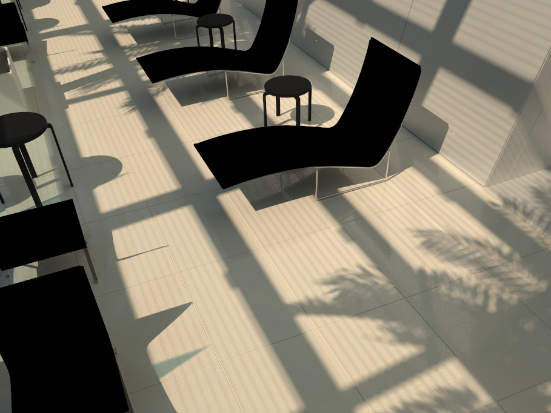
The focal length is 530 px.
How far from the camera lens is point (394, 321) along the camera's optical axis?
4.15m

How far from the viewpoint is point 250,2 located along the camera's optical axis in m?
10.7

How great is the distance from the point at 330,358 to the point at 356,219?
5.87 feet

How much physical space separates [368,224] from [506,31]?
2.20 metres

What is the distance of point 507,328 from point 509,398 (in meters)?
0.67

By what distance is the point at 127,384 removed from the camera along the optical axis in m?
3.70

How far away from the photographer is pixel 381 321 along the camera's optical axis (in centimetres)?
415

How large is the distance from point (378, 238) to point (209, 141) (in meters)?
2.04

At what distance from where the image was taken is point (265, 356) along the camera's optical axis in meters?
3.89

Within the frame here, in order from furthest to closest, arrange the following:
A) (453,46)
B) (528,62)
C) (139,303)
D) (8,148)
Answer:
1. (8,148)
2. (453,46)
3. (528,62)
4. (139,303)

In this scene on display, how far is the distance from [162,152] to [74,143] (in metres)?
1.17

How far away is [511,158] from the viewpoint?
18.3 feet

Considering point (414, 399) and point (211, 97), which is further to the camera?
point (211, 97)

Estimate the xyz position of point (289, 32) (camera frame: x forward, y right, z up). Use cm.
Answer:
(749, 18, 223)

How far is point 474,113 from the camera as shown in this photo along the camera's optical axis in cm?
576

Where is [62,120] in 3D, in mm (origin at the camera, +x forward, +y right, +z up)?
(7284, -2824, 1110)

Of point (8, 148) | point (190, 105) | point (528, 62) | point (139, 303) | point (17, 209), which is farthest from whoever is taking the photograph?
point (190, 105)

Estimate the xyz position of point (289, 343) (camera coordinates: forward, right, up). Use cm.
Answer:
(400, 11, -105)

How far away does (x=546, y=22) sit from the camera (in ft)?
16.5

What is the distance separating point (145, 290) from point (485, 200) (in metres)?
3.47

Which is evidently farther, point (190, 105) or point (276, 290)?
point (190, 105)

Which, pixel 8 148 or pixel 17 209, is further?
pixel 8 148

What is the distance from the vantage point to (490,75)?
558cm
